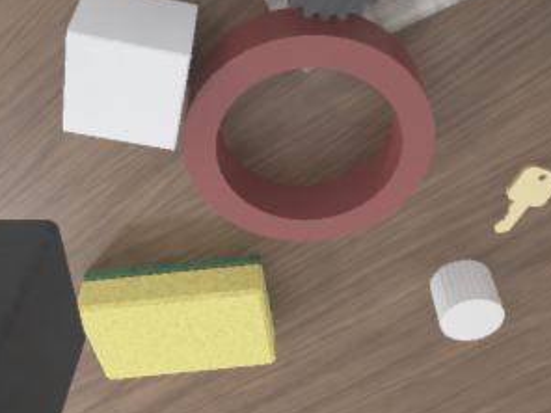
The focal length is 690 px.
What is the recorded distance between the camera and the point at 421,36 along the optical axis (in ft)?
0.896

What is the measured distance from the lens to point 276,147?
30.8cm

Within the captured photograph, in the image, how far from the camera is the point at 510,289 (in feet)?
1.226

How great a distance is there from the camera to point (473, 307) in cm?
34.1

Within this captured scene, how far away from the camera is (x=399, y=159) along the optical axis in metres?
0.284

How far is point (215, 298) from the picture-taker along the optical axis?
33.3 cm

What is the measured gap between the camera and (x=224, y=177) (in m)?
0.288

